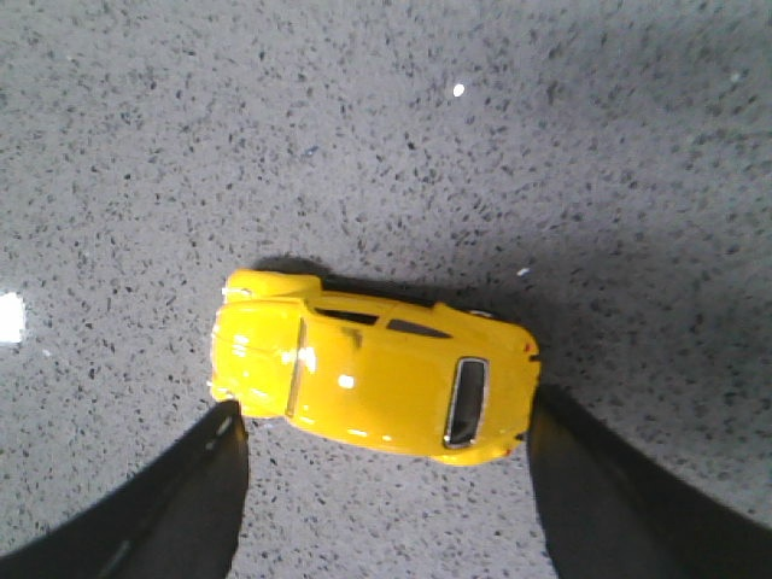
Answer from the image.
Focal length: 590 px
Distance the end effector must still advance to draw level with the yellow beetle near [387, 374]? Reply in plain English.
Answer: The approach-axis offset between the TCP and the yellow beetle near [387, 374] is 1.9 inches.
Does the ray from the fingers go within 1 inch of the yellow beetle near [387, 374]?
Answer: yes
